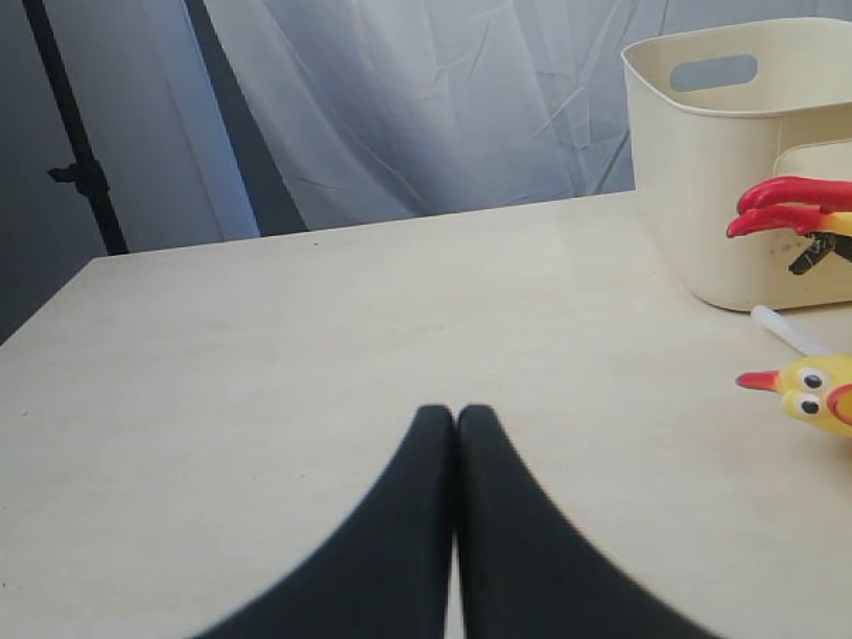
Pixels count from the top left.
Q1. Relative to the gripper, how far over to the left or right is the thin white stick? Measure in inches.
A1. right by 8.2

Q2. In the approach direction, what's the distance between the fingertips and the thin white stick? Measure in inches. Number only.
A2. 12.2

